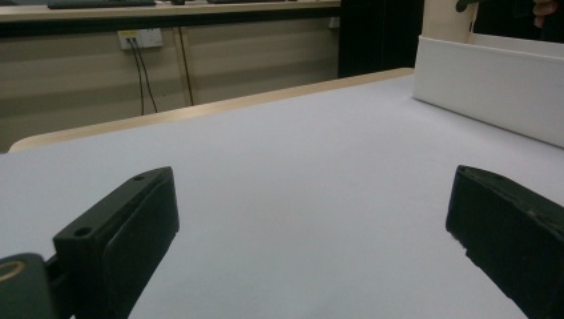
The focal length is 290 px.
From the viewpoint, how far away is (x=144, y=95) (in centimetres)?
136.5

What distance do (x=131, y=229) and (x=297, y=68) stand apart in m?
1.802

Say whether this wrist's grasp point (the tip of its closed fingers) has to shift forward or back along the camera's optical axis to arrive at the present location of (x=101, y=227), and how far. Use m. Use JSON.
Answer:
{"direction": "back", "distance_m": 0.052}

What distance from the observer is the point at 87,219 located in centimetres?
6.4

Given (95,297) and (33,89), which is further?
(33,89)

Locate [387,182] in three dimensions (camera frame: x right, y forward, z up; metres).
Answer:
(0.102, 0.278, -0.022)

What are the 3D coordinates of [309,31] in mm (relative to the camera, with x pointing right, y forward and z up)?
(158, 1697, 759)

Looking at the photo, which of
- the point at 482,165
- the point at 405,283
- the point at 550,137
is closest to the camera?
the point at 405,283

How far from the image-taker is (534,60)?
0.320 m

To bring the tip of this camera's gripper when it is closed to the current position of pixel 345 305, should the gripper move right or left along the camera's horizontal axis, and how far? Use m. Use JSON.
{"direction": "right", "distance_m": 0.028}

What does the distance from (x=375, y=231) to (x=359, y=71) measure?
1.362 metres

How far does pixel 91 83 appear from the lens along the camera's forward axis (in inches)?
48.51

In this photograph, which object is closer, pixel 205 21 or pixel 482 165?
pixel 482 165

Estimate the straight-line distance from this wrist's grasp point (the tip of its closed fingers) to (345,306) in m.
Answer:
0.104

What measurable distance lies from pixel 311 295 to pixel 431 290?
76mm

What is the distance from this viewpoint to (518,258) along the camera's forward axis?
67 mm

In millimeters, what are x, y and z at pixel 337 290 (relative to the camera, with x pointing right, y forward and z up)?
(35, 182, -83)

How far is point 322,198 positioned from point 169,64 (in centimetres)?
134.2

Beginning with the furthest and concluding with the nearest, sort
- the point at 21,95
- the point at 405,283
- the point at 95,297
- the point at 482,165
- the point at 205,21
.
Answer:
the point at 21,95 > the point at 205,21 > the point at 482,165 > the point at 405,283 > the point at 95,297

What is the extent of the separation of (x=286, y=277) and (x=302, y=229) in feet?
0.149

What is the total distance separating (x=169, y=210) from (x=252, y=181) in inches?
7.53

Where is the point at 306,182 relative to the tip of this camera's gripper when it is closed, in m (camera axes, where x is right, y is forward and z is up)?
(0.014, 0.165, -0.015)

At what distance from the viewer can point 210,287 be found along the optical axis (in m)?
0.184

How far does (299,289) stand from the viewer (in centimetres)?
18.3

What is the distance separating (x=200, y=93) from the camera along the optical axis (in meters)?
1.521

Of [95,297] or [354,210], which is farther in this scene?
[354,210]

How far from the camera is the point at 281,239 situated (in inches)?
8.57
